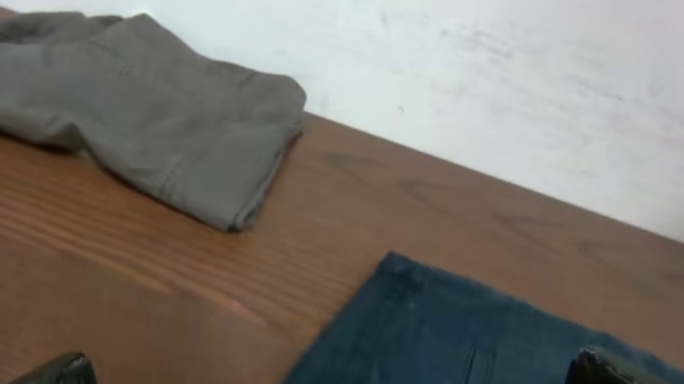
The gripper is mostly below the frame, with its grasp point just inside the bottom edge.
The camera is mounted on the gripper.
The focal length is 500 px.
Question: Which way should you move, and how far in each direction, so you point directly at the navy cloth seen at column 500, row 383? No need to be exact.
Answer: Right: 11 centimeters / down: 18 centimeters

Question: How far ahead of your fingertips is the grey garment seen at column 129, row 104, counting only the way the gripper faces? No need to be exact.
Answer: 35 centimeters

Question: Depth estimate for the navy cloth seen at column 500, row 383, please. No need to be exact.
Answer: 33 centimeters

